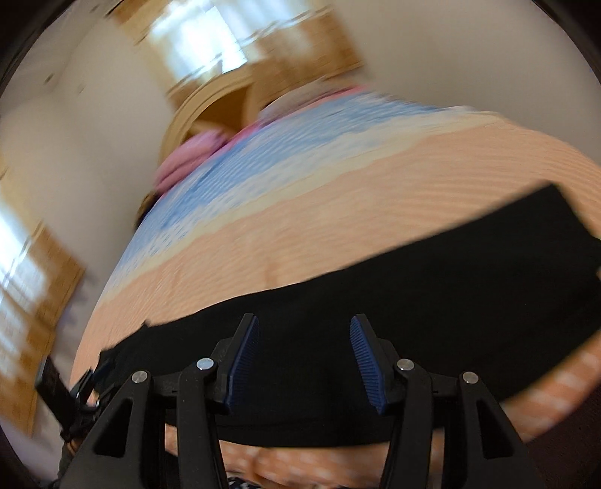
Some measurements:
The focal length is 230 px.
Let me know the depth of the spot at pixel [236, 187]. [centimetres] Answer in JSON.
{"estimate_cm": 63.9}
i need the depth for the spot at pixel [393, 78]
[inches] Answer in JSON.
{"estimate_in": 52.6}
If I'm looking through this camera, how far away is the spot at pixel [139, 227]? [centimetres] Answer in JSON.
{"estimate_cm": 117.3}
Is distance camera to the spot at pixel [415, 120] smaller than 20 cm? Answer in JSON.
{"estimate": false}
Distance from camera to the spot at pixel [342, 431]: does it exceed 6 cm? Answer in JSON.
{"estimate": true}
